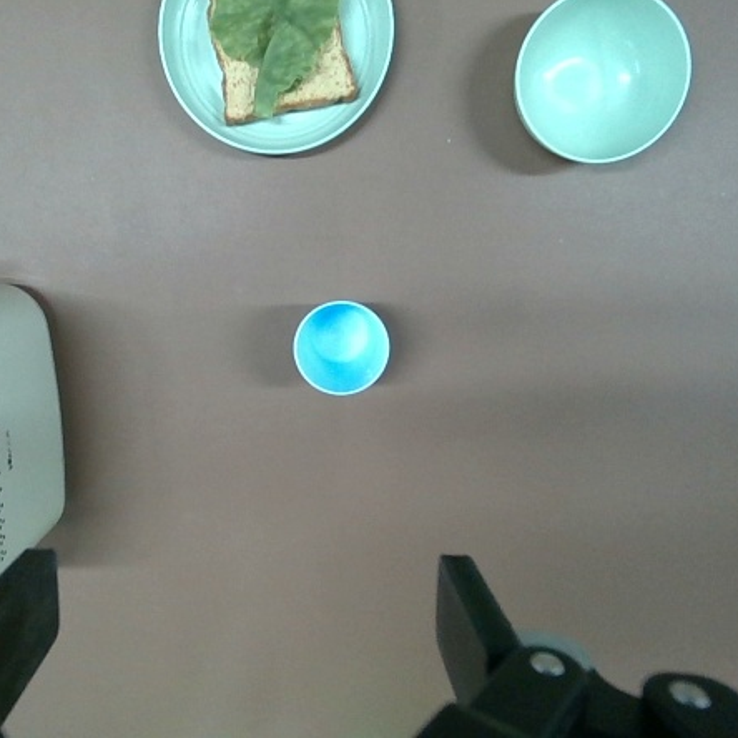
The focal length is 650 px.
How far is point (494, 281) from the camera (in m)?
0.588
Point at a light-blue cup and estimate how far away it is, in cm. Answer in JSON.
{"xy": [341, 348], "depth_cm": 60.3}
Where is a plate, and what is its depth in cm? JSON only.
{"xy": [193, 73], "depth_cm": 56.0}
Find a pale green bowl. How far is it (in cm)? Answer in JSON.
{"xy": [604, 60], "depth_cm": 54.0}
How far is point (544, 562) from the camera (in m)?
0.629
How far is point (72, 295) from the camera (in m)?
0.611
